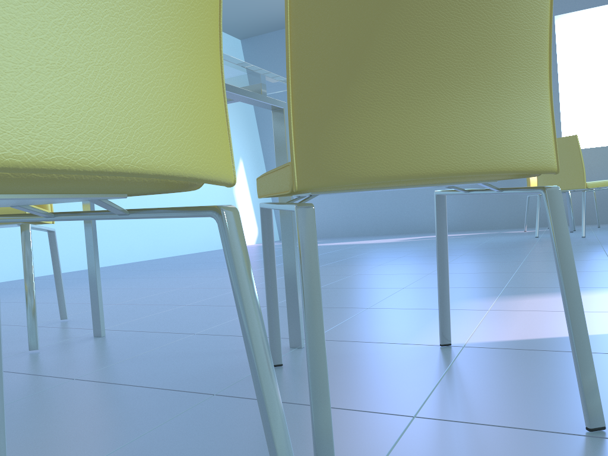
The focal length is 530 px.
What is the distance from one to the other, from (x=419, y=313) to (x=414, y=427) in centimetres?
77

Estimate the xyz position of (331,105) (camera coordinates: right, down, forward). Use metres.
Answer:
(0.03, -0.15, 0.64)

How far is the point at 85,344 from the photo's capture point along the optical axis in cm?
139

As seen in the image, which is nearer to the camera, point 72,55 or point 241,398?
point 72,55

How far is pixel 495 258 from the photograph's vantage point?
2.70m

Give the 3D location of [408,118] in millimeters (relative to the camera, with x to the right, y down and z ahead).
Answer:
(129, -135, 650)

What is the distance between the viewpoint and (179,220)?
16.2 feet

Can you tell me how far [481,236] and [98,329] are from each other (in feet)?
11.8

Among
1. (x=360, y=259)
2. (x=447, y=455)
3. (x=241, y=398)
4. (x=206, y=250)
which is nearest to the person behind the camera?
(x=447, y=455)

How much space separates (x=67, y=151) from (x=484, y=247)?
3368mm

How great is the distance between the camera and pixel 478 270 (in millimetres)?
2286

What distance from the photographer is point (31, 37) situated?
0.27 metres

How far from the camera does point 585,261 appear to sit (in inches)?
91.3

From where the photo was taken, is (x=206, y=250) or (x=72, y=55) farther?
(x=206, y=250)

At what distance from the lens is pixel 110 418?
839mm

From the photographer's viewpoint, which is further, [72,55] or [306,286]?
[306,286]

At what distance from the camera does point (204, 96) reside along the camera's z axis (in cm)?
41

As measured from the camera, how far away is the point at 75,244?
3973 millimetres

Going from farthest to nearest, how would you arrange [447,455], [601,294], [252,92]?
[601,294] → [252,92] → [447,455]

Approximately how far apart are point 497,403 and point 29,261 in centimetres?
116

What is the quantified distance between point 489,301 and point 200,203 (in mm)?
4000

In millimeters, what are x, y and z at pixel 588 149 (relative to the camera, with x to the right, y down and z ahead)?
(2636, -728, 4875)

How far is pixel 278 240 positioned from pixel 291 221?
520 cm
